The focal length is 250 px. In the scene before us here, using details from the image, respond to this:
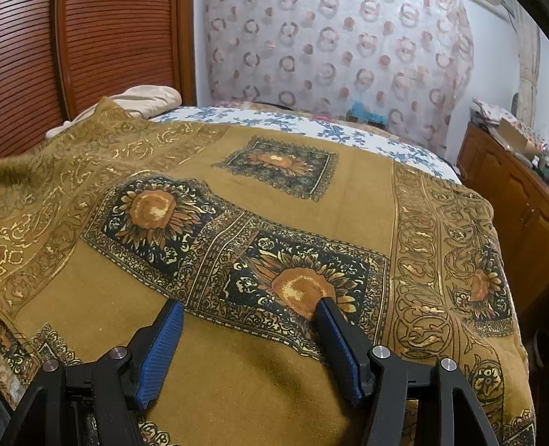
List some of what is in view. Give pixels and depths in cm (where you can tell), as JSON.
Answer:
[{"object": "cluttered wooden dresser", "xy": [518, 199]}, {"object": "mustard scarf", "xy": [276, 199], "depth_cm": 19.3}, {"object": "slatted wooden door", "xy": [94, 41]}]

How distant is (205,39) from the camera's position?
1.780 m

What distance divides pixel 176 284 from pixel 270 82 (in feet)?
7.184

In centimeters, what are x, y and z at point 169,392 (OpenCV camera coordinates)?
(-4.1, 6.8, 7.6)

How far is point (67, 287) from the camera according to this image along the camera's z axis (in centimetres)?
10.7

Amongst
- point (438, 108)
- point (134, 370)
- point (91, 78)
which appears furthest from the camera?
point (438, 108)

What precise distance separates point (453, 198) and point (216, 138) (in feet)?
0.932

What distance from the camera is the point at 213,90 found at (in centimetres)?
210.0

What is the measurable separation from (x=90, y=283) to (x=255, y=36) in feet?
7.449

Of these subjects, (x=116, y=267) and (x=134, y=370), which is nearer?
(x=134, y=370)

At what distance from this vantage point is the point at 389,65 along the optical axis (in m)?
1.526

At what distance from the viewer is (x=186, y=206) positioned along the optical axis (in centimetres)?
15.5

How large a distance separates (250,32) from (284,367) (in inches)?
91.68

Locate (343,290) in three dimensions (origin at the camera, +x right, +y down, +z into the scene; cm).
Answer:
(3.8, 3.6, 12.8)

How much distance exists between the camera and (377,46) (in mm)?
1467

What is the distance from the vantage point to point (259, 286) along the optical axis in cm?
11.6

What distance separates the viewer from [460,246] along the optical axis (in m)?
0.159

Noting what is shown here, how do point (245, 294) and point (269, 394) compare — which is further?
point (245, 294)
